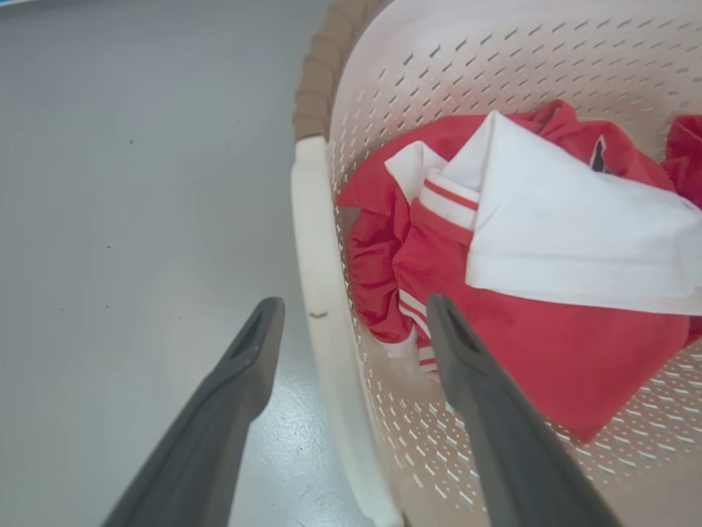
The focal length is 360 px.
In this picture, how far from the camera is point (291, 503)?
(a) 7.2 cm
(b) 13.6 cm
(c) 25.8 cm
(c)
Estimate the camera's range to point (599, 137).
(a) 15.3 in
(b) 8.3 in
(b)
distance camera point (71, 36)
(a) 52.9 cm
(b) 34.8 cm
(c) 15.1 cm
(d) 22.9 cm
(d)
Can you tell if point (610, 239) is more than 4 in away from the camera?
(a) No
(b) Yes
(b)
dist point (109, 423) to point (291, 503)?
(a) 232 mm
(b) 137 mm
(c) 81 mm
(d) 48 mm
(b)
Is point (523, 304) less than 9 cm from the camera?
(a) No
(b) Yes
(a)
